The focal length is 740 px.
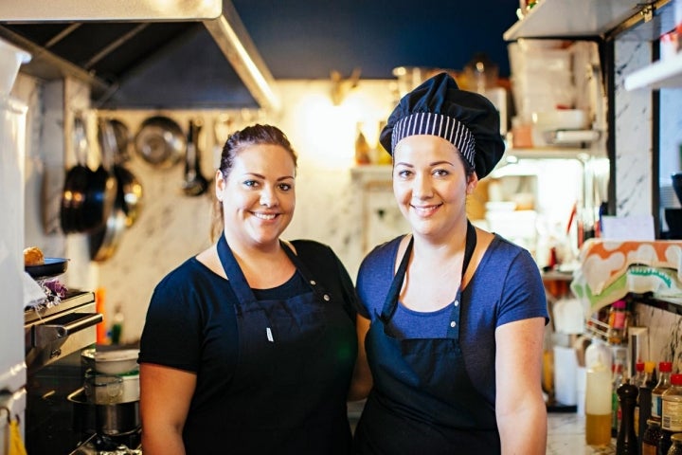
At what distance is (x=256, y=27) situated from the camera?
154 inches

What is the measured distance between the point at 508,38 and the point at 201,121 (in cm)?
218

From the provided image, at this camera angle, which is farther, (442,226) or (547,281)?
(547,281)

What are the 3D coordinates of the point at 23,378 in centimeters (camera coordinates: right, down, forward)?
(-62, 29, 144)

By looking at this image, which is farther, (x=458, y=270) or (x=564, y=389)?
(x=564, y=389)

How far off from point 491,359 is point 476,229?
1.12 feet

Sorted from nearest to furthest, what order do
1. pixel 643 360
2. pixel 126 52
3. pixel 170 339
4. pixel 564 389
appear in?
pixel 170 339 < pixel 643 360 < pixel 564 389 < pixel 126 52

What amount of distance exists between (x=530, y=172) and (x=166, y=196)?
6.85 ft

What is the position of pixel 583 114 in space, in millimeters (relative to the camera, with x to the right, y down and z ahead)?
(960, -447, 2924)

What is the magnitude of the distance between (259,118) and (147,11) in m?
2.46

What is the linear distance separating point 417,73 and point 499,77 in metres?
0.80

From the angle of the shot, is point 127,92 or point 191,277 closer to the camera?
point 191,277

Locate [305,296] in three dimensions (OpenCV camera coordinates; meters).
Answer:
(-0.09, 0.18, 1.95)

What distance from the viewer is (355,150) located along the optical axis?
412 centimetres

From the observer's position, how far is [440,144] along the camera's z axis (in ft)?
5.64

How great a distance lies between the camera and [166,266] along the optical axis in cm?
438

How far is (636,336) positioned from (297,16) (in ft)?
7.71

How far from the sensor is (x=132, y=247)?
4371 millimetres

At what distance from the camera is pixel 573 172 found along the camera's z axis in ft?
10.7

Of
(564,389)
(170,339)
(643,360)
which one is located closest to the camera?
(170,339)

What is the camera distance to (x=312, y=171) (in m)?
4.38

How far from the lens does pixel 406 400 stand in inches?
69.9

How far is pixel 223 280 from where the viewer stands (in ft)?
6.14
